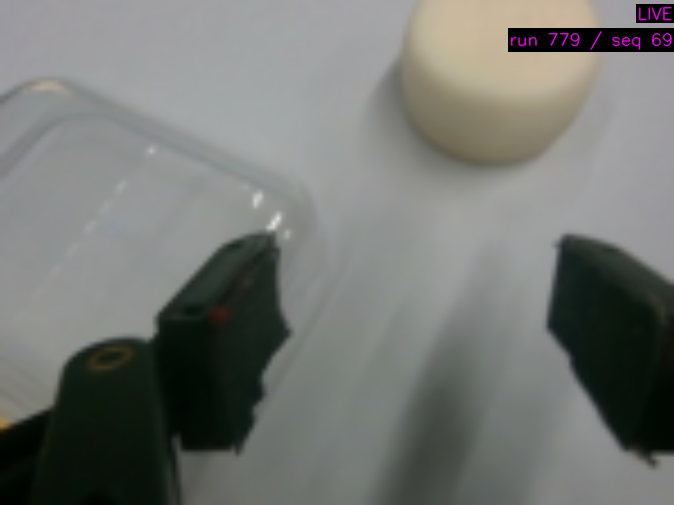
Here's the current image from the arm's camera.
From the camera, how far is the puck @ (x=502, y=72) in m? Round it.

0.13 meters.

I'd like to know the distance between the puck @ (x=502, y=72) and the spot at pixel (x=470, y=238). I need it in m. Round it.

0.05 meters.

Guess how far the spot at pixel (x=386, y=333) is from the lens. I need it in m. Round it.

0.15 meters.

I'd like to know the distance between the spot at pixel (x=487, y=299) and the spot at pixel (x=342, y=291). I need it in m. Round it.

0.05 meters.

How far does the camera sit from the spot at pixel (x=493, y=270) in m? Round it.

0.15 meters.

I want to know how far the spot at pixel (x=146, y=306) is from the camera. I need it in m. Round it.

0.16 meters.

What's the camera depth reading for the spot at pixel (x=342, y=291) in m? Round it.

0.15 meters.

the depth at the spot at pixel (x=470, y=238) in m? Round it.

0.15 meters.

